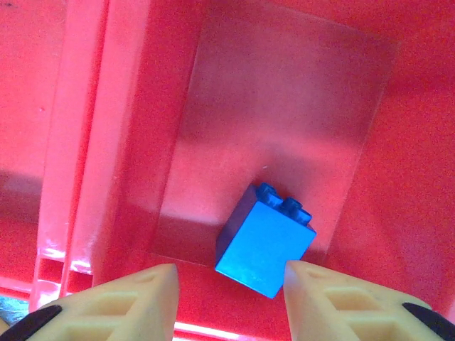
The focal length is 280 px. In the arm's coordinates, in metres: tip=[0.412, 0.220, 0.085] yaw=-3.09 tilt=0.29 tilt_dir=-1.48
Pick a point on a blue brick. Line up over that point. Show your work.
Blue brick: pixel (266, 234)
Spot straight below the gripper: (231, 240)
Offset right in the picture ≈ 0.015 m
Offset up in the picture ≈ 0.003 m
Picture right, in the arm's axes = (cos(yaw), sin(yaw)) = (cos(-3.09), sin(-3.09)) = (-0.999, -0.052)
Picture up, in the arm's axes = (-sin(yaw), cos(yaw)) = (0.052, -0.999)
Move = offset right × picture right + offset up × picture up = 0.015 × (-0.999, -0.052) + 0.003 × (0.052, -0.999) = (-0.015, -0.004) m
New position = tip + move = (0.412, 0.220) + (-0.015, -0.004) = (0.397, 0.216) m
Distance to move = √((-0.015)² + (-0.004)²) = 0.016 m
Lined up to begin with (within 0.02 m)? 0.016 < 0.02, so yes
